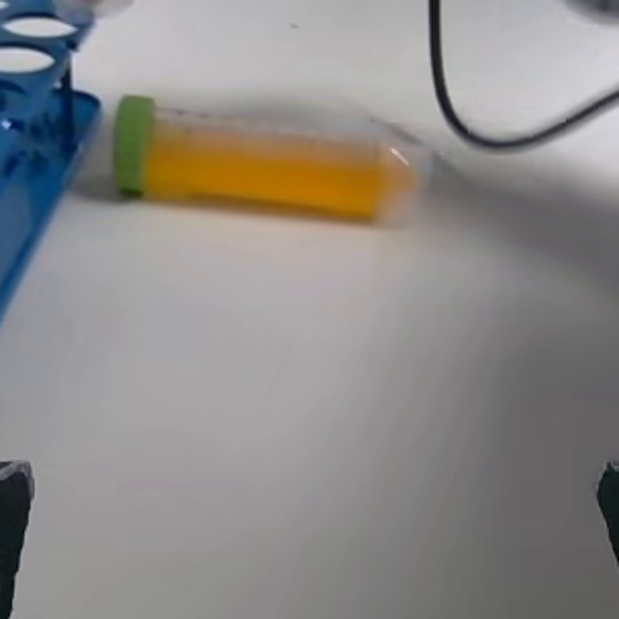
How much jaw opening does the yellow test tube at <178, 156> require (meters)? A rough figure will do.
0.03 m.
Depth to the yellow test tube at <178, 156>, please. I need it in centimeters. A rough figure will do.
30 cm.
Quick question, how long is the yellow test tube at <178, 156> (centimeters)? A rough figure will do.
11 cm.
